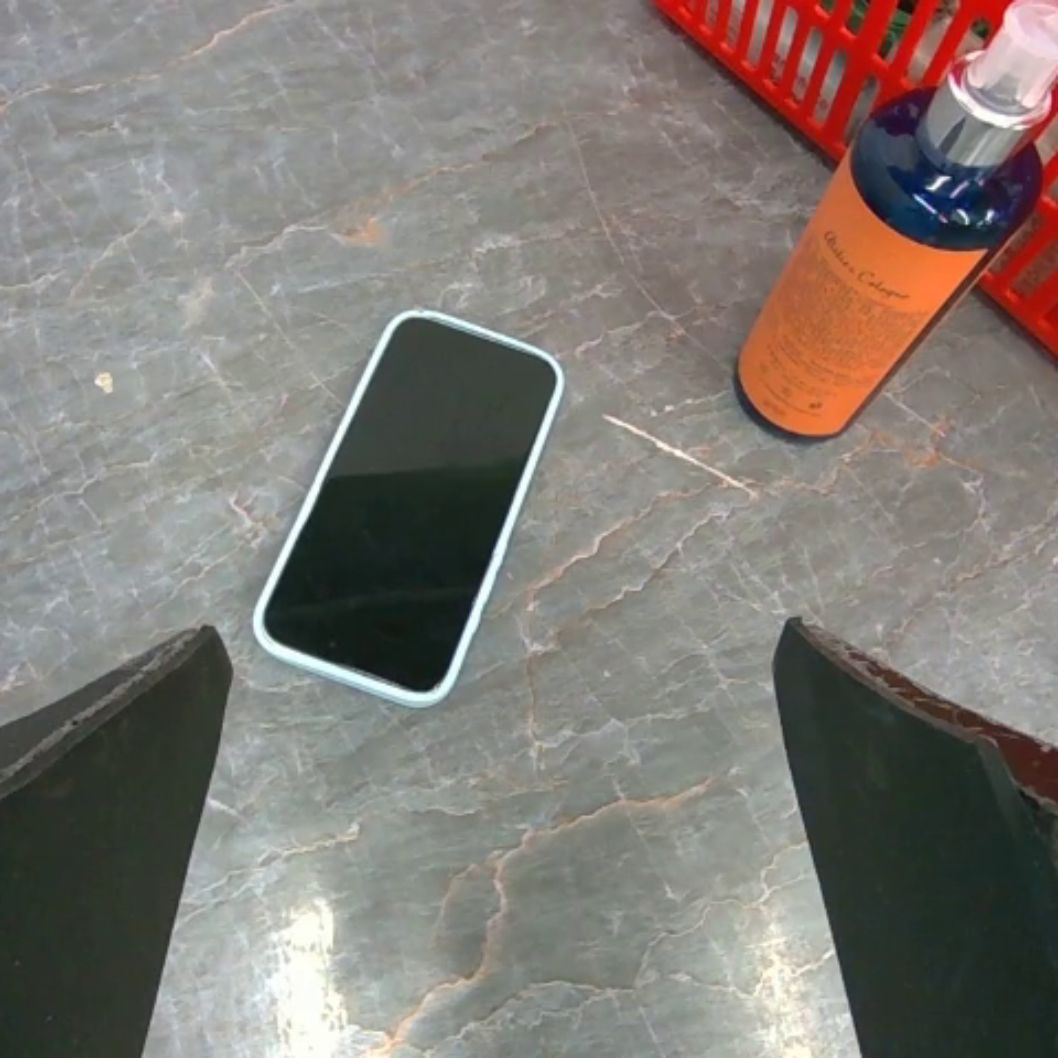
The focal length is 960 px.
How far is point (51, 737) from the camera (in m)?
0.099
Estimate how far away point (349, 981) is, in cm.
30.7
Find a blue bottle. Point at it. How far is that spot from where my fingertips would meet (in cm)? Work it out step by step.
Where the fingertips would meet: at (502, 650), depth ~ 14.9 cm
Blue bottle: at (935, 186), depth ~ 26.8 cm
Forward = object depth - fingertip depth = 26.8 - 14.9 = 11.9 cm
Right of the fingertips ~ 12.1 cm
Down from the fingertips ~ -11.6 cm
Total distance = sqrt(forward**2 + right**2 + down**2) = sqrt(11.9**2 + 12.1**2 + (-11.6)**2) = 20.6 cm
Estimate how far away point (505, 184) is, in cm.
43.2
